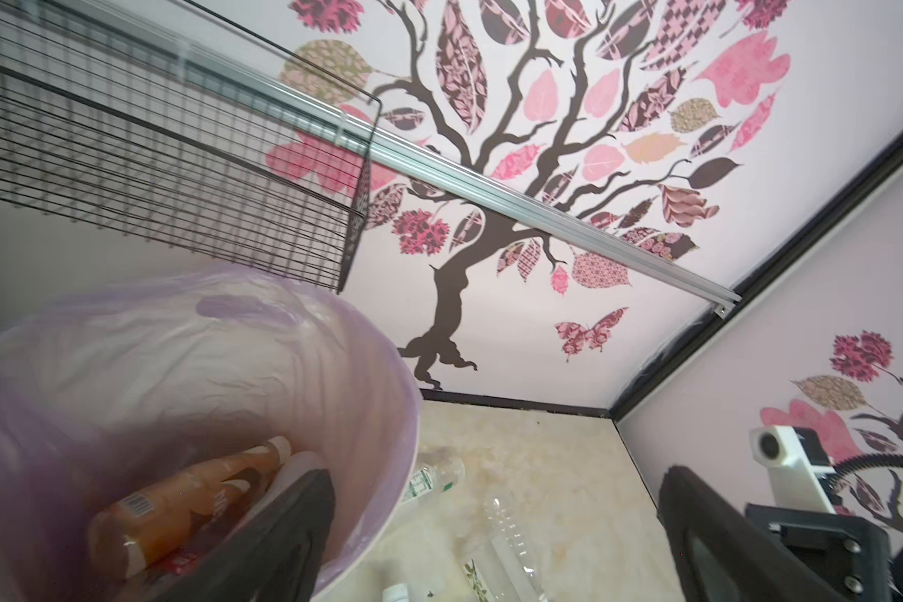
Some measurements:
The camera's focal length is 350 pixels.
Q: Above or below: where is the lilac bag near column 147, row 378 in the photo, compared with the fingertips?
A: In the photo, the lilac bag near column 147, row 378 is above the fingertips.
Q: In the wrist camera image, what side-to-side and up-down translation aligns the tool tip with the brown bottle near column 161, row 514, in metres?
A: 0.286 m to the left and 0.210 m down to line up with the brown bottle near column 161, row 514.
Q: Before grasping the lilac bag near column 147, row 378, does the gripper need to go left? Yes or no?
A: yes
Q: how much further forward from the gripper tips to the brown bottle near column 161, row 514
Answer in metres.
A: 0.130 m along the approach axis.
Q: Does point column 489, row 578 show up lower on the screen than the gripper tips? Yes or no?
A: Yes.
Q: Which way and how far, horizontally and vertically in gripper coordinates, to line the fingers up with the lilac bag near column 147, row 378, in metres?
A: In the gripper's own frame, pointing the fingers straight at the lilac bag near column 147, row 378 calls for a shift of 0.314 m to the left and 0.122 m down.
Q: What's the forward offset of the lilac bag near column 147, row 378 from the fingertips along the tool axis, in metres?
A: About 0.193 m, forward only.
